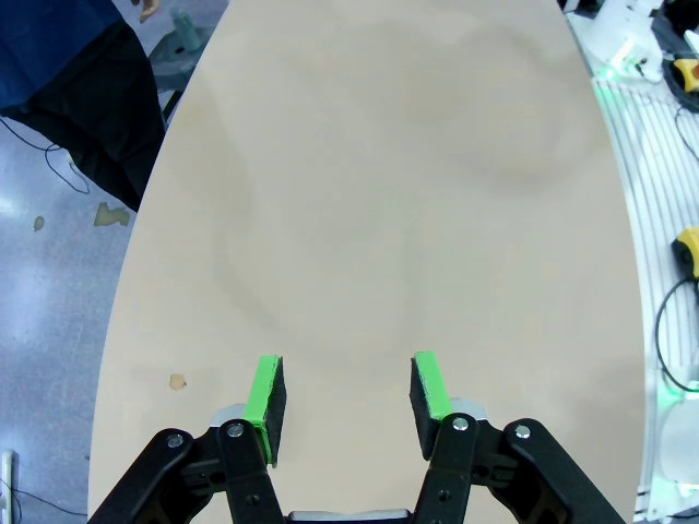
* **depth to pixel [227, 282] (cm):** 39.6
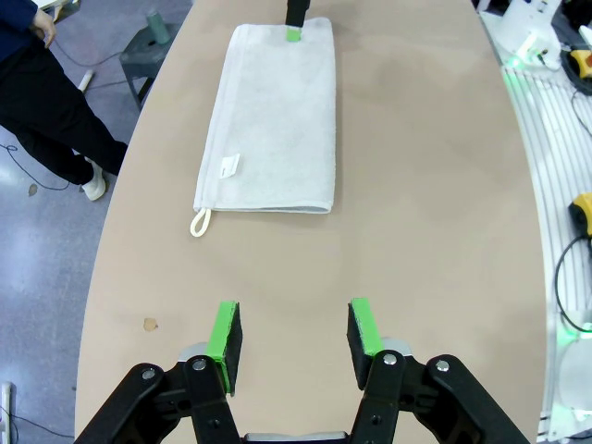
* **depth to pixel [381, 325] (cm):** 35.2
